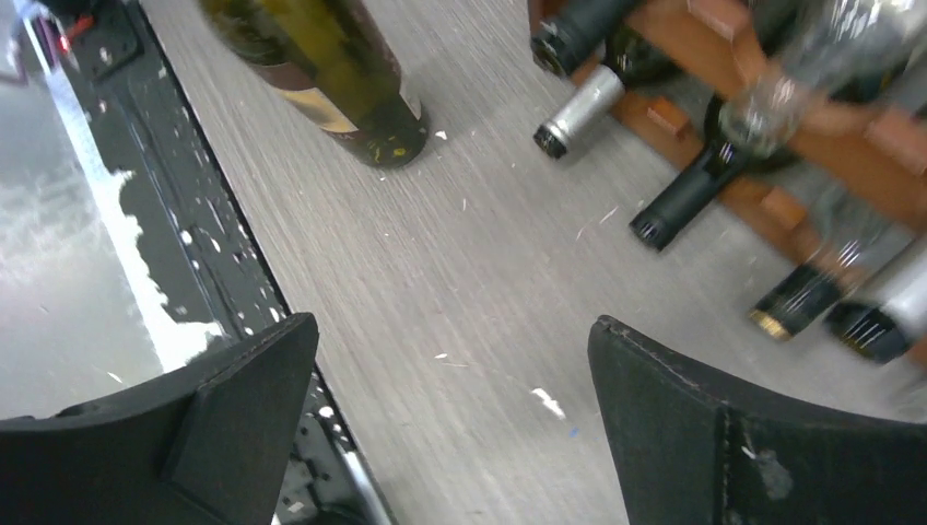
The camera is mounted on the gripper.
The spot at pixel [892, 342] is 14.8 cm above the table.
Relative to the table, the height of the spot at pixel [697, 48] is 13.6 cm.
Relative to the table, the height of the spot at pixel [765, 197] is 4.2 cm.
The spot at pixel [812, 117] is 14.6 cm above the table.
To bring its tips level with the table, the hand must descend 22.4 cm.
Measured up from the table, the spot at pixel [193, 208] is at 0.0 cm.
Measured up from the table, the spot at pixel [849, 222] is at 4.4 cm.
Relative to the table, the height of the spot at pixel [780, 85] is 14.8 cm.
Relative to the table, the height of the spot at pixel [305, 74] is 15.3 cm.
